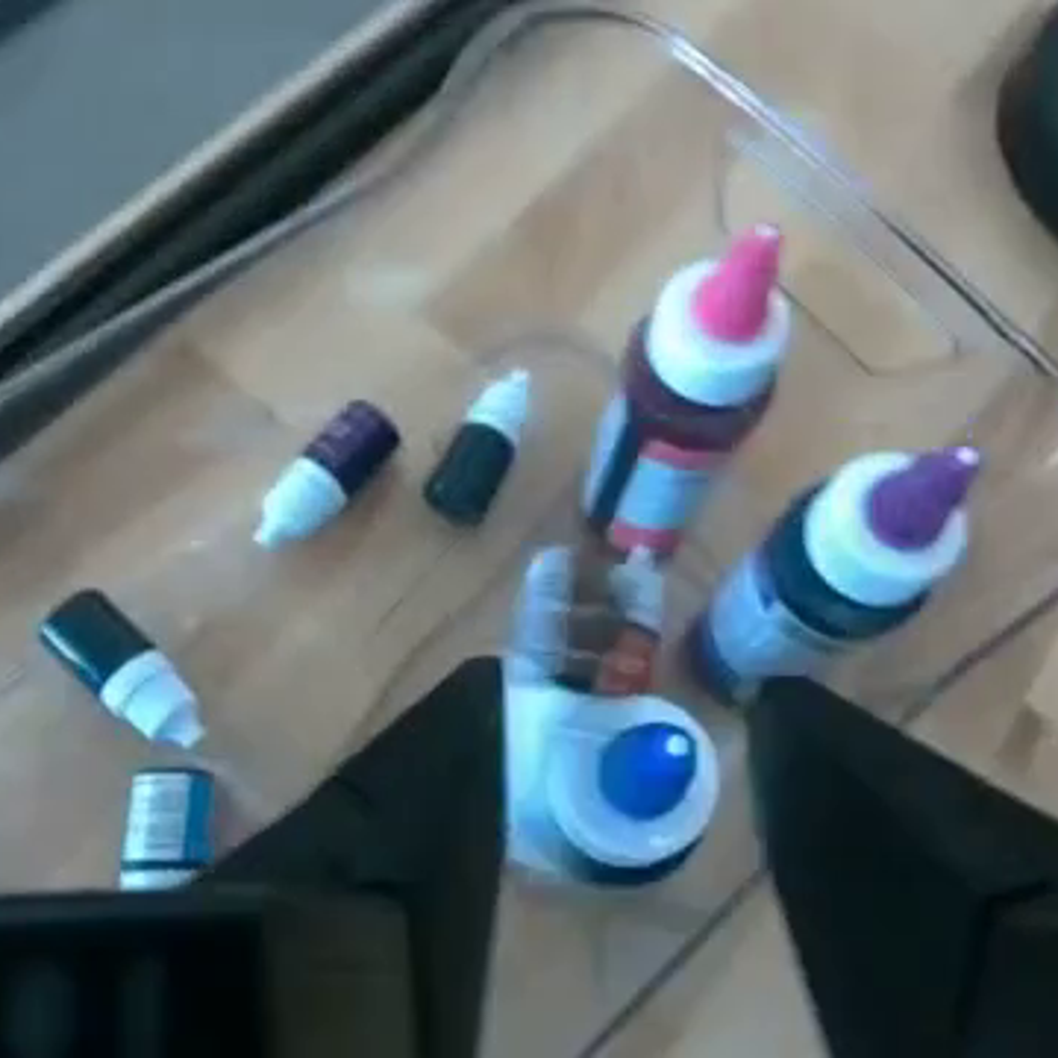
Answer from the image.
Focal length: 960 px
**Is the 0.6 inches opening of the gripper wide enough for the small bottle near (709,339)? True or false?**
false

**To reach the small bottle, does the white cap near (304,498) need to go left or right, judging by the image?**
right

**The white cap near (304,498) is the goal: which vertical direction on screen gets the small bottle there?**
down

